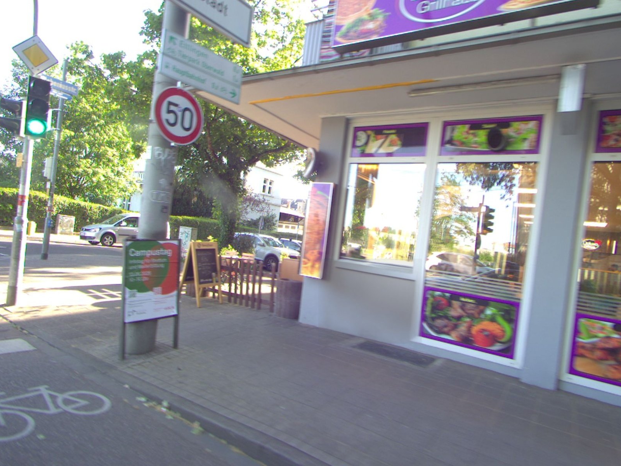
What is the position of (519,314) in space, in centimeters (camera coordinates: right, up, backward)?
(246, -93, -451)

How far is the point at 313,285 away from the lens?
5983mm

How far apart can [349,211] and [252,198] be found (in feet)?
108

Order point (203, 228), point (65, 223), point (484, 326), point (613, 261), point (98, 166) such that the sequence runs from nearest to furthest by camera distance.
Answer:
point (484, 326), point (613, 261), point (65, 223), point (98, 166), point (203, 228)

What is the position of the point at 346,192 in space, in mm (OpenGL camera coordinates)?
(553, 604, -5933)

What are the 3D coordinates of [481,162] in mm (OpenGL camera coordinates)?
(2168, 859, -4887)

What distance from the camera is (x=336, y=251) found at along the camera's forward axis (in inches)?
234

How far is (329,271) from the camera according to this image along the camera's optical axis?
5851mm

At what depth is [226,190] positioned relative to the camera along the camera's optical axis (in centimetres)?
1429

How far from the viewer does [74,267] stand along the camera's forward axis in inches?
395

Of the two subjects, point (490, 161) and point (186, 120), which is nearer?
point (186, 120)

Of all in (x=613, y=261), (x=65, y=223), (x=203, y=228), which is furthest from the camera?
(x=203, y=228)

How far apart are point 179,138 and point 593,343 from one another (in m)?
4.97

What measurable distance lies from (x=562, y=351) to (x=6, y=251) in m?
14.6

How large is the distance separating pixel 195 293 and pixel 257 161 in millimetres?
9415

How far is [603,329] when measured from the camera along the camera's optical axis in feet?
13.4

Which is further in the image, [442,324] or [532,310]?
[442,324]

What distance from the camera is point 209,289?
7.58m

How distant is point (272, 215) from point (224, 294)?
35200mm

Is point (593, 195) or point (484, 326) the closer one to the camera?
point (593, 195)

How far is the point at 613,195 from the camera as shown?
28.2 feet

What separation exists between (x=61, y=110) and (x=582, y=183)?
12645mm

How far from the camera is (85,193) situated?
24.0 metres
